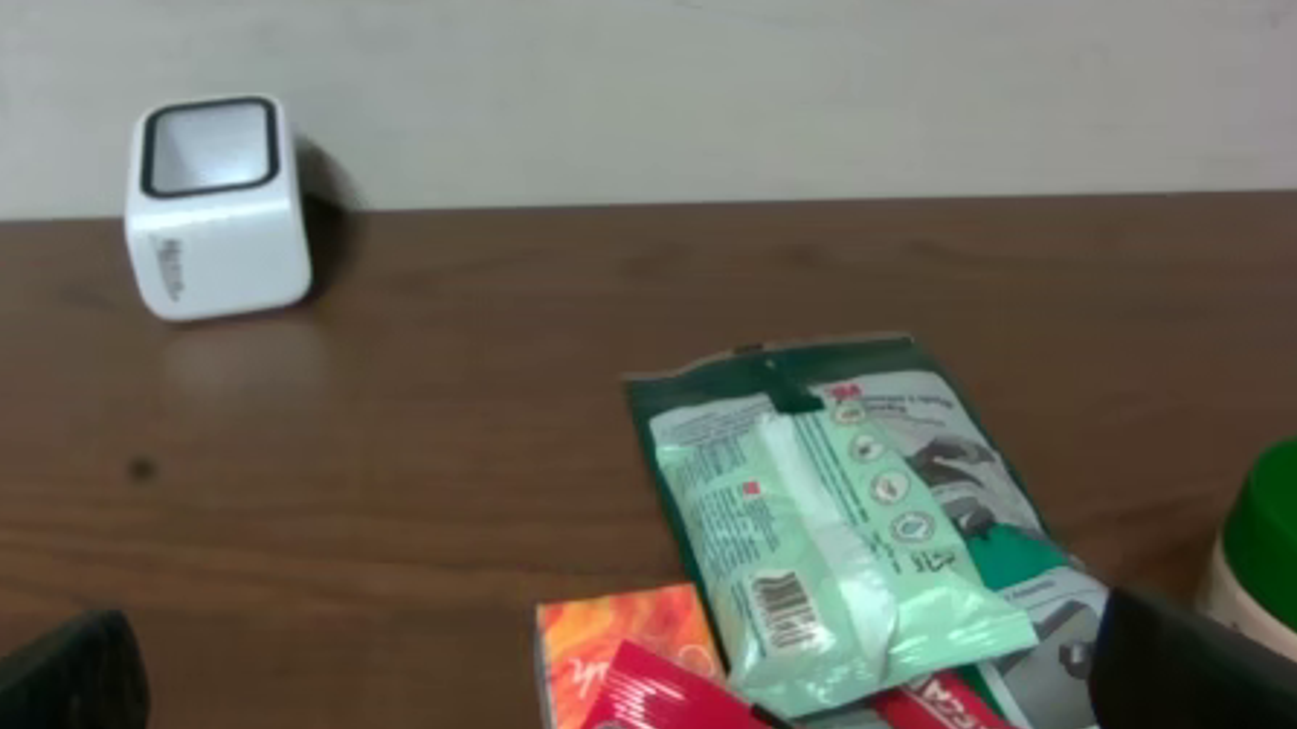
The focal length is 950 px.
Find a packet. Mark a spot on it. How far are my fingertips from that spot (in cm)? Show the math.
Where the fingertips would meet: pixel (598, 684), depth ≈ 9.5 cm
Packet: pixel (851, 605), depth ≈ 25.8 cm
Forward = object depth − fingertip depth = 25.8 − 9.5 = 16.3 cm
Right of the fingertips ≈ 6.9 cm
Down from the fingertips ≈ 3.9 cm
Straight-line distance = √(forward² + right² + down²) = √(16.3² + 6.9² + 3.9²) = 18.1 cm
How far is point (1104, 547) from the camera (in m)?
0.335
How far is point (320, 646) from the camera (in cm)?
31.2
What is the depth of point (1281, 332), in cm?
45.2
